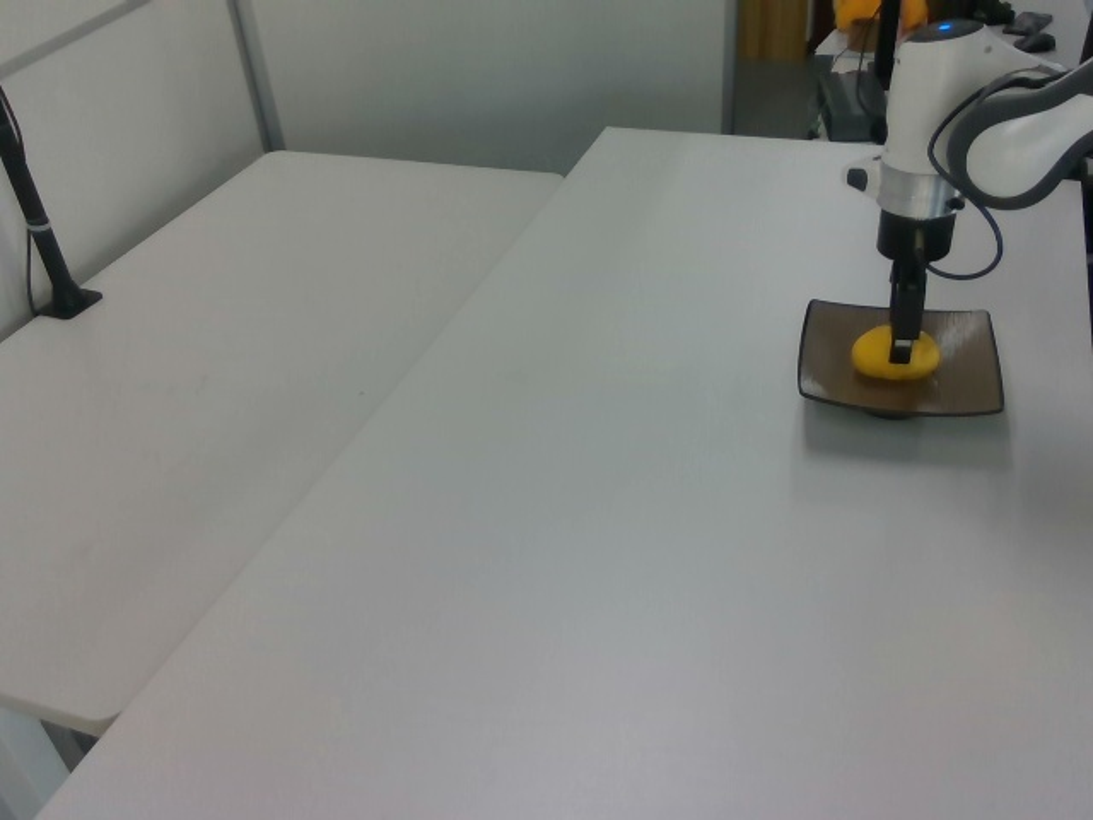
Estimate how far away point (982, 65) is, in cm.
96.6
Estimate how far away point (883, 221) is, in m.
1.092
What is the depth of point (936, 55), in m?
0.963
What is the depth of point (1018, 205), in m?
0.928
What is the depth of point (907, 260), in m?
1.087
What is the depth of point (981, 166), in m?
0.908
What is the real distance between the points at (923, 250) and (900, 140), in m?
0.120
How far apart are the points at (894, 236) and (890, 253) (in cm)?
2.1
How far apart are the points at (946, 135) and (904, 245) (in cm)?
12.3
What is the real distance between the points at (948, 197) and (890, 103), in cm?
11.0
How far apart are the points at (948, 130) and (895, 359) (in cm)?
25.5
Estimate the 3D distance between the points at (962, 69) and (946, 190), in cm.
12.0
